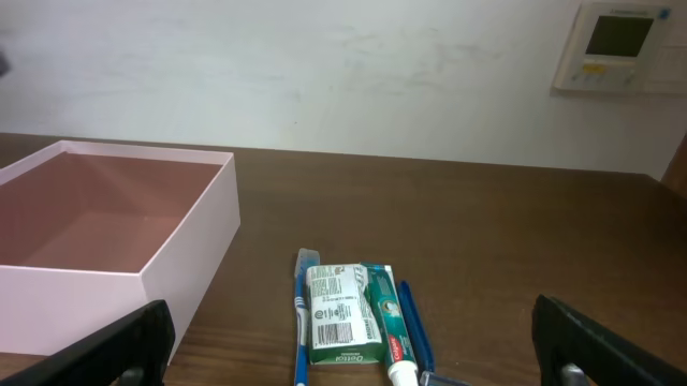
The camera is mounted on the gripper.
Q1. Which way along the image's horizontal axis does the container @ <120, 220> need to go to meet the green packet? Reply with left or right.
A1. Right

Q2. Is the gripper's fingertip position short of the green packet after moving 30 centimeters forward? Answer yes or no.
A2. No

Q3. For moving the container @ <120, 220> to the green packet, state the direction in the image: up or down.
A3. Down

